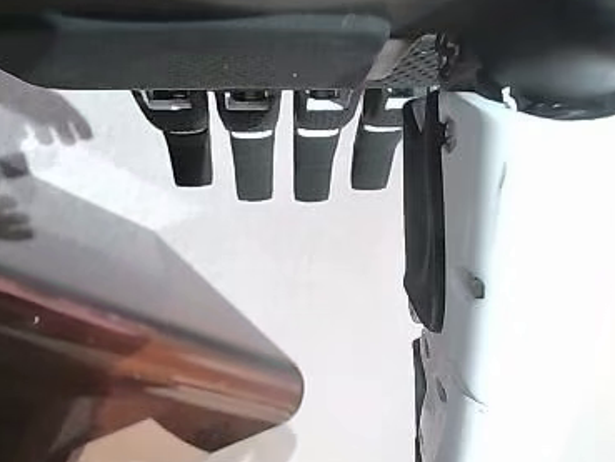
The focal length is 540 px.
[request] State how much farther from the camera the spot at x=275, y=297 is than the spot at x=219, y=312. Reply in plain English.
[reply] Roughly 16.5 inches farther from the camera.
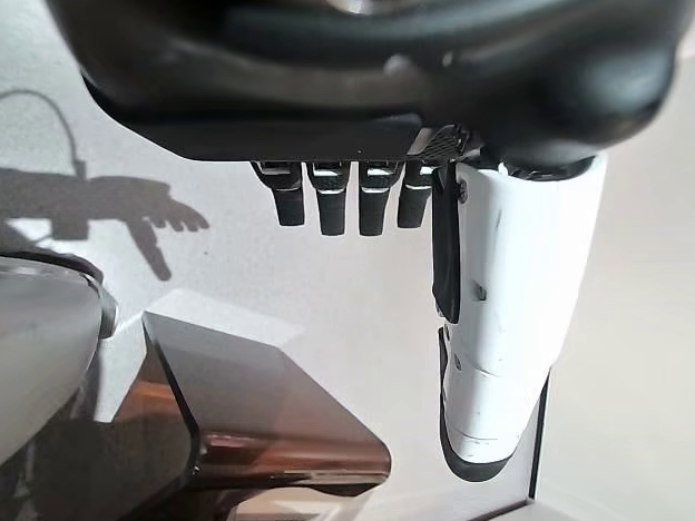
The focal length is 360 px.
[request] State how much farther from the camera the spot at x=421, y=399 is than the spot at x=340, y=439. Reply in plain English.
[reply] Roughly 24.5 inches farther from the camera.
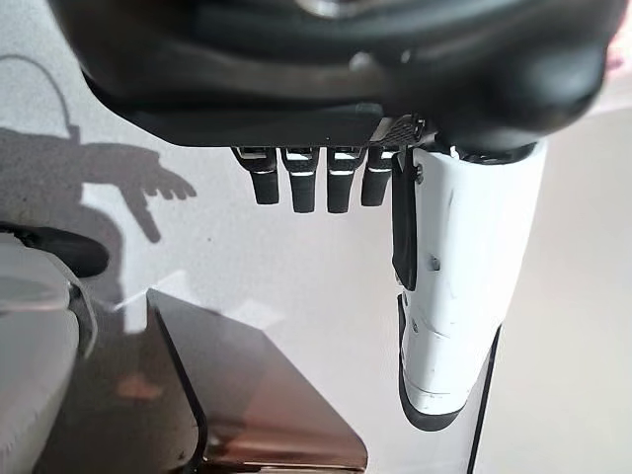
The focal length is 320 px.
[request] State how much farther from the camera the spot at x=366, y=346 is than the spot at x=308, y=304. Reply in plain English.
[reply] Roughly 5.7 inches farther from the camera.
